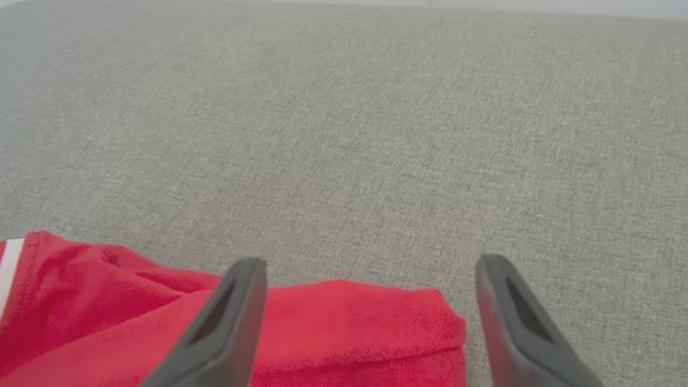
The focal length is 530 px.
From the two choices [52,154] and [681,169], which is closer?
[681,169]

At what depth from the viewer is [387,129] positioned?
0.959 ft

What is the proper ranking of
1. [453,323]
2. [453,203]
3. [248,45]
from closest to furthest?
[453,323], [453,203], [248,45]

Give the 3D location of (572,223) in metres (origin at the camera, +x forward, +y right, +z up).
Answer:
(0.224, 0.100, -0.013)

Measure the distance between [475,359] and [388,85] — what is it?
18.6cm

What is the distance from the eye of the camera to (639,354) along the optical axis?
7.03 inches

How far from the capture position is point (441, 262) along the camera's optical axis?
8.79 inches

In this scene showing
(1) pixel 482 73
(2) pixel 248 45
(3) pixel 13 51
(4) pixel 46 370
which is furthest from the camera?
(3) pixel 13 51

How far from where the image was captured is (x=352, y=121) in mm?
304

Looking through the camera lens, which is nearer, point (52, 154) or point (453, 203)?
point (453, 203)

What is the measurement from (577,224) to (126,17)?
412mm

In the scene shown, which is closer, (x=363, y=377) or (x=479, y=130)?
(x=363, y=377)

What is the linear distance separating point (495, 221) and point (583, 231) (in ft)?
0.12

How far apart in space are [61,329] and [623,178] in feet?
0.82

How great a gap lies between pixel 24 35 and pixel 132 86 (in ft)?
0.62

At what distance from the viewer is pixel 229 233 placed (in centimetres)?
26.1

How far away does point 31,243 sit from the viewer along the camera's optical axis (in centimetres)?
23.0

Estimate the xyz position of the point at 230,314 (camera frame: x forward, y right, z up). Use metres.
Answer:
(0.094, -0.020, -0.021)

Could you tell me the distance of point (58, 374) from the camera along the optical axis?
197 millimetres

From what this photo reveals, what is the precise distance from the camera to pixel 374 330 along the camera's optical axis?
15.9cm

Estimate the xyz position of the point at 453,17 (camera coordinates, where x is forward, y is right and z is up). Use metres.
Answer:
(0.380, 0.077, 0.121)

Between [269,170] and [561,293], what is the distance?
0.16 meters

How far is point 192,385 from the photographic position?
0.261 feet
